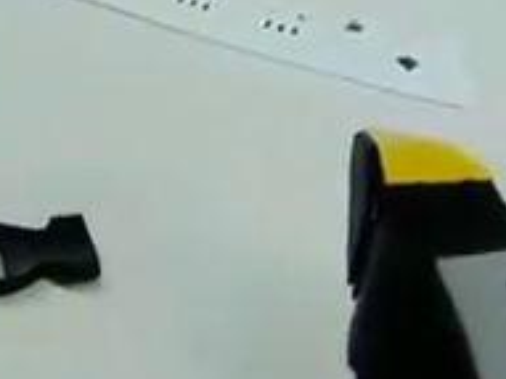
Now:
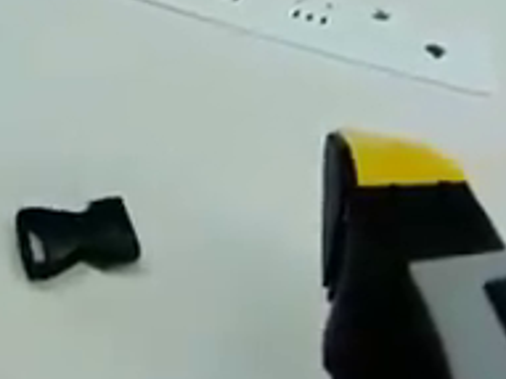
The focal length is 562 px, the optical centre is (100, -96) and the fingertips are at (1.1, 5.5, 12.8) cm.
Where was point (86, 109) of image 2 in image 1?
[49, 121]
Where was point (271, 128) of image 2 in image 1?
[243, 141]
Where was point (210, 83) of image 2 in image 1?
[178, 95]
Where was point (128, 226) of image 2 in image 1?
[88, 242]
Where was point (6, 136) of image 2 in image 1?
out of view
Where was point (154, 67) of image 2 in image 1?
[121, 78]
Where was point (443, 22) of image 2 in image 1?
[419, 31]
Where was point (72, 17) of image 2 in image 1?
[39, 26]
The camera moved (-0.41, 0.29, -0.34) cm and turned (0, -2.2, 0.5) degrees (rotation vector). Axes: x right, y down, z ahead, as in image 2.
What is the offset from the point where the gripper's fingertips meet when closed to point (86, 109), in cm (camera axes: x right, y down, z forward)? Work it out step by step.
In image 1: (49, 121)
Lens distortion: too large to triangulate
Estimated depth ≈ 18.0 cm
Right of the camera ≈ -0.5 cm
Down from the camera ≈ 6.9 cm
From the fingertips = (right, down, depth) - fingertips = (-0.5, 6.9, 18.0) - (1.1, 5.5, 12.8) = (-1.6, 1.4, 5.2) cm
Between the fingers? no
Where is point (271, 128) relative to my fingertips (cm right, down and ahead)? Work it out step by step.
In image 1: (243, 141)
Lens distortion: significant, but it mostly cancels in the depth
With the camera's turn undone = (243, 141) rotated by (0, 2.2, -0.5) degrees = (268, 142)
Parallax in y = 142 - 128 = 14 px
Pixels from centre = 142 - (-96) = 238 px
Depth = (focal length · move down - pixels from centre · move ahead) / parallax = (562 · 0.29 - 238 · (-0.34)) / 14 = (162.98 - (-80.92)) / 14 = 243.9 / 14 = 17.4 cm
Right of the camera ≈ 5.8 cm
Down from the camera ≈ 7.6 cm
From the fingertips = (right, down, depth) - fingertips = (5.8, 7.6, 17.4) - (1.1, 5.5, 12.8) = (4.7, 2.1, 4.6) cm
Between the fingers? no
